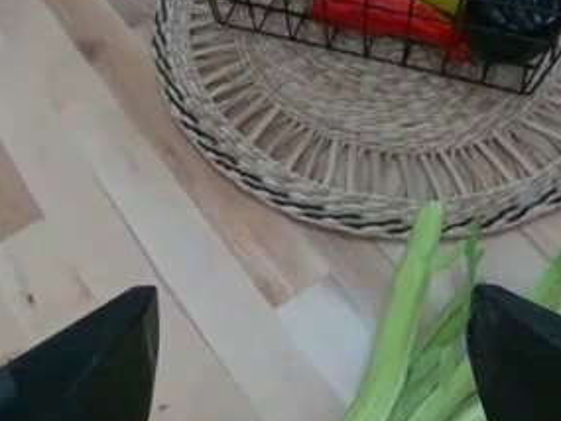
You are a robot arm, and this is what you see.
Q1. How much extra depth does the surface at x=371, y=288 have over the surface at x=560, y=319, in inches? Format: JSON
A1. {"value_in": 12.1}

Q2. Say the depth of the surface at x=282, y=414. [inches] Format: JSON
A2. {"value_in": 14.3}

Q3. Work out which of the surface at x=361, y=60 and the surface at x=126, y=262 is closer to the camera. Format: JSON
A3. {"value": "surface at x=126, y=262"}

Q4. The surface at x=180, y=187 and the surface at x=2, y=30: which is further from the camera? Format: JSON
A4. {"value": "surface at x=2, y=30"}

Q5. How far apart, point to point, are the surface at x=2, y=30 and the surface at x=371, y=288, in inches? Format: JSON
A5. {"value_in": 14.5}

